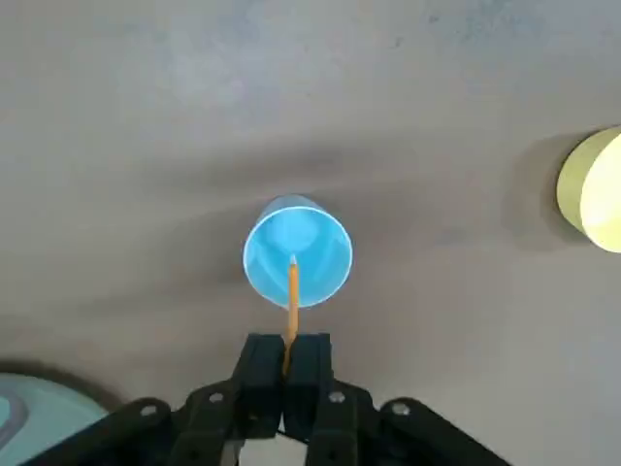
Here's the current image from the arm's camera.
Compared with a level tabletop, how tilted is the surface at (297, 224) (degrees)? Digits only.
3
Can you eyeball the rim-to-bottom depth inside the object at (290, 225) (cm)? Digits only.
8
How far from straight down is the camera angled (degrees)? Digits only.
20
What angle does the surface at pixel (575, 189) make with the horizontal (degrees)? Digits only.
76
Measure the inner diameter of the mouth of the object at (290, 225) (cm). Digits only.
7
